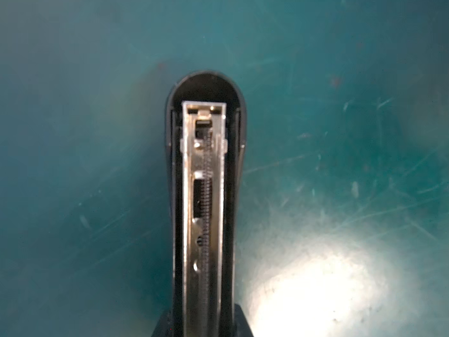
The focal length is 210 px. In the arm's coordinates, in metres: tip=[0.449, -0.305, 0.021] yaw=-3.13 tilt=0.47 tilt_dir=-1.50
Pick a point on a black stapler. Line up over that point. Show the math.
Black stapler: at (203, 334)
Going straight down, the gripper lands at: (196, 311)
Offset right in the image ~ 0.003 m
Offset up in the image ~ 0.001 m
Image right, in the arm's axes = (cos(yaw), sin(yaw)) = (cos(-3.13), sin(-3.13)) = (-1.000, -0.012)
Image up, in the arm's axes = (-sin(yaw), cos(yaw)) = (0.012, -1.000)
Move = offset right * image right + offset up * image up = 0.003 * (-1.000, -0.012) + 0.001 * (0.012, -1.000) = (-0.003, -0.001) m
Target = tip + move = (0.449, -0.305) + (-0.003, -0.001) = (0.446, -0.306) m
Length of the move = sqrt((-0.003)**2 + (-0.001)**2) = 0.003 m
Lined up to begin with (within 0.02 m)? 0.003 < 0.02, so yes
